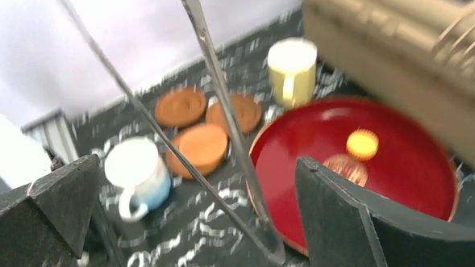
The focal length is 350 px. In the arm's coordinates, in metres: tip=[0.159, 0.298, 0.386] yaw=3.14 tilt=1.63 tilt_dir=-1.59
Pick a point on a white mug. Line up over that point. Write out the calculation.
White mug: at (137, 173)
Where the gripper would land: below the picture
Error right in the picture ≈ -0.170 m
Error up in the picture ≈ 0.225 m
Picture right, in the arm's axes = (cos(yaw), sin(yaw)) = (cos(3.14), sin(3.14)) = (-1.000, 0.002)
Picture up, in the arm's axes = (-sin(yaw), cos(yaw)) = (-0.002, -1.000)
Move = error right × picture right + error up × picture up = -0.170 × (-1.000, 0.002) + 0.225 × (-0.002, -1.000) = (0.170, -0.225) m
New position = tip + move = (0.159, 0.298) + (0.170, -0.225) = (0.329, 0.073) m
Distance to move = √(0.170² + (-0.225)²) = 0.282 m
Already lined up (within 0.02 m)? 0.282 ≥ 0.02, so no
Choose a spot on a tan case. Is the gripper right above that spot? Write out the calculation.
Tan case: at (447, 55)
Where the gripper would land: below the picture
Error right in the picture ≈ 0.268 m
Error up in the picture ≈ 0.260 m
Picture right, in the arm's axes = (cos(yaw), sin(yaw)) = (cos(3.14), sin(3.14)) = (-1.000, 0.002)
Picture up, in the arm's axes = (-sin(yaw), cos(yaw)) = (-0.002, -1.000)
Move = error right × picture right + error up × picture up = 0.268 × (-1.000, 0.002) + 0.260 × (-0.002, -1.000) = (-0.269, -0.259) m
New position = tip + move = (0.159, 0.298) + (-0.269, -0.259) = (-0.110, 0.039) m
Distance to move = √((-0.269)² + (-0.259)²) = 0.373 m
Lined up (within 0.02 m)? 0.373 ≥ 0.02, so no
